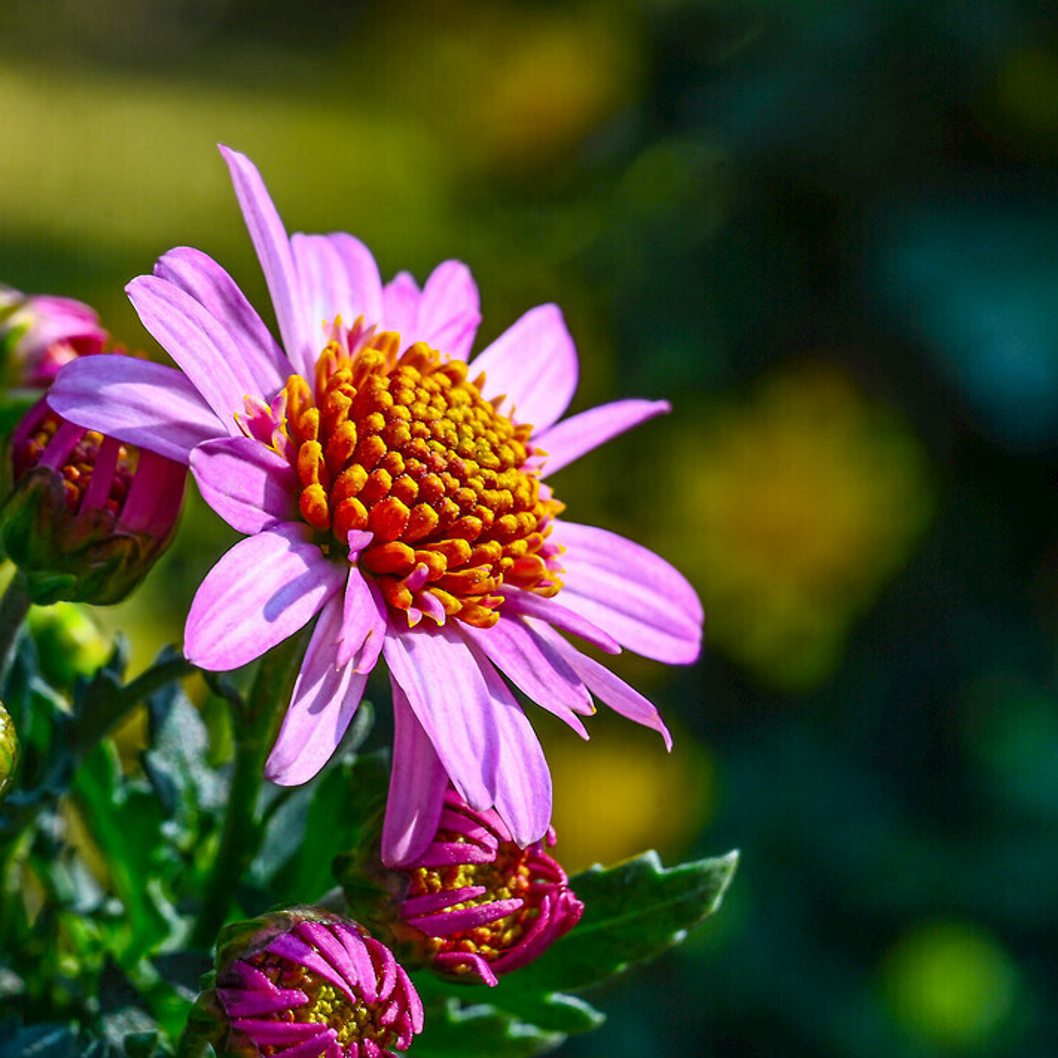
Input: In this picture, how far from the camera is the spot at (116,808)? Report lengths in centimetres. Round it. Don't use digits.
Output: Sixteen centimetres.
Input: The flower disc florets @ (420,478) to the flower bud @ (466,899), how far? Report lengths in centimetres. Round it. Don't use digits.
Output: Three centimetres.
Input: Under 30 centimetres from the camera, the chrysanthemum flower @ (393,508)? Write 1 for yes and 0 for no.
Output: 1
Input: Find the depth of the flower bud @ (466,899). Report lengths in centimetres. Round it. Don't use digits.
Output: Fourteen centimetres.
